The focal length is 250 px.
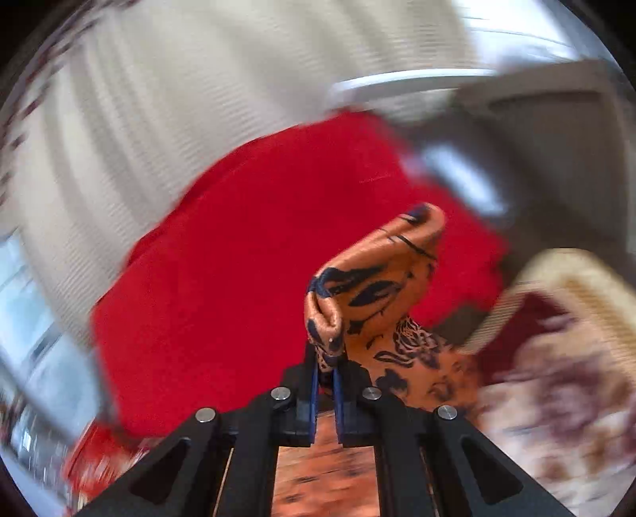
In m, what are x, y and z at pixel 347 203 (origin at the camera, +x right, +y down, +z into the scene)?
(0.044, -0.126, 0.408)

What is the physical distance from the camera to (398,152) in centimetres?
42.3

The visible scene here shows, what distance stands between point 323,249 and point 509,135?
555 mm

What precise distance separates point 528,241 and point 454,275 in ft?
0.648

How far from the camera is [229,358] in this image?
46.3cm

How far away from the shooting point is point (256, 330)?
0.453 metres

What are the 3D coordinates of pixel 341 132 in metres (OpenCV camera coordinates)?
(0.040, -0.286, 0.425)

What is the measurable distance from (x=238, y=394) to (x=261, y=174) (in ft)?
1.508

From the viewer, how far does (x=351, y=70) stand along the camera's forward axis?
52.1cm

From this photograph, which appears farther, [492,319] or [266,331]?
[266,331]

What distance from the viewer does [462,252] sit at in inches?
14.38

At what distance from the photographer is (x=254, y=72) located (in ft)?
1.629

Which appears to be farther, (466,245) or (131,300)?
(131,300)

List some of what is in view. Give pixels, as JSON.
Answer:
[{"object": "woven straw mat", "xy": [557, 278]}]

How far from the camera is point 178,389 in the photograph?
19.17 inches

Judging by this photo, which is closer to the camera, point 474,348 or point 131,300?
point 474,348

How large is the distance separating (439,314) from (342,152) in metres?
0.338

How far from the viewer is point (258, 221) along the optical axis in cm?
45.9
